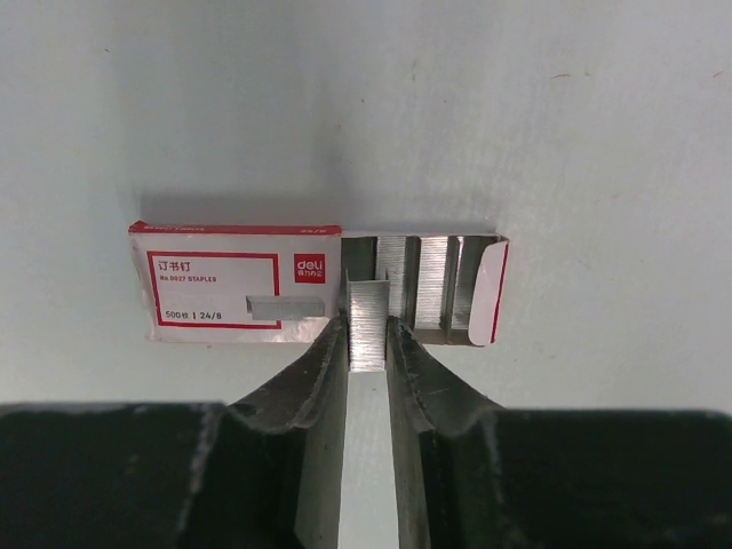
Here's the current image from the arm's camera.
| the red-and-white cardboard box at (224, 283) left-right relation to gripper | left |
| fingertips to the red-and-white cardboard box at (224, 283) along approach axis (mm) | 8 |
